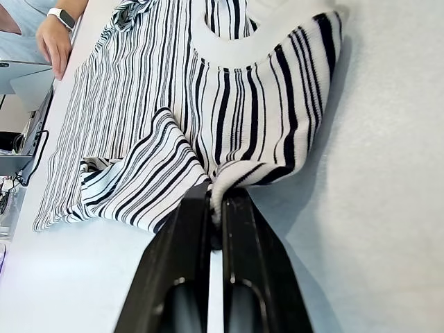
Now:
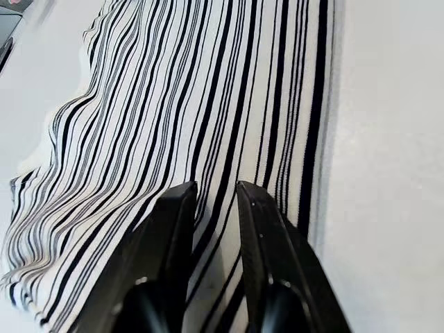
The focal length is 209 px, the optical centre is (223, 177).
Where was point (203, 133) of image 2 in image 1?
[147, 91]
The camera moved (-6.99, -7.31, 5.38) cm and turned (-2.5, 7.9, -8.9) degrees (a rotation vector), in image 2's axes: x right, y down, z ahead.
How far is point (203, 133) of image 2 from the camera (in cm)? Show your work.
In image 1: (147, 91)
Lens distortion: small
With the camera's turn undone = (147, 91) rotated by (2.5, -7.9, 8.9) degrees = (127, 61)
Parallax in x = 127 - 203 = -76 px
Pixels from centre = 127 - 223 = -96 px
Depth = (focal length * move right - pixels from centre * move ahead) / parallax = (209 * (-6.99) - (-96) * 5.38) / (-76) = (-1460.91 - (-516.48)) / (-76) = -944.43 / (-76) = 12.4 cm
